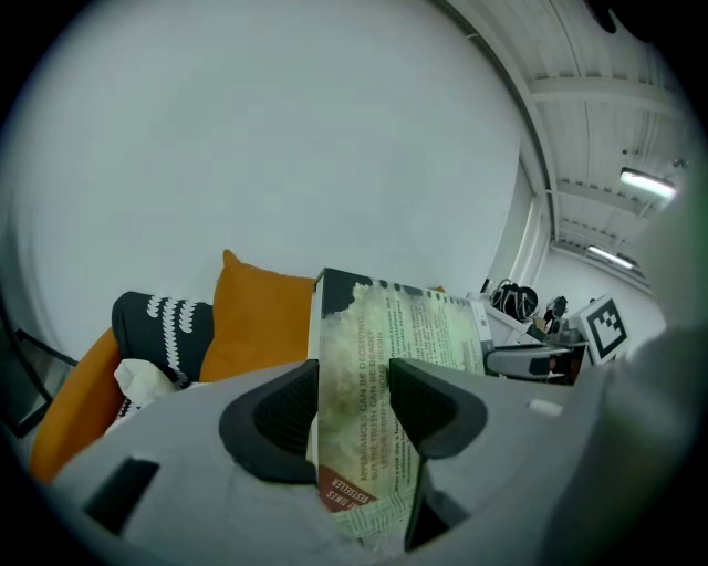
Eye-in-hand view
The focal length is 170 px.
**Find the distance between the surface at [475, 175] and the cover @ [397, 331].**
About 114.7 centimeters

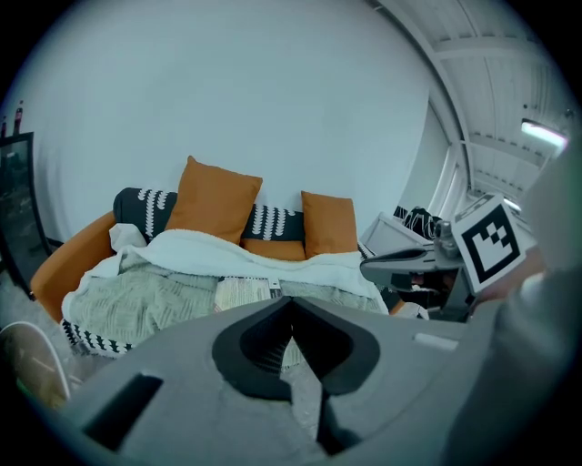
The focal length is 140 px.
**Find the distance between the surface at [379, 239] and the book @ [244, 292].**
About 126.7 centimeters

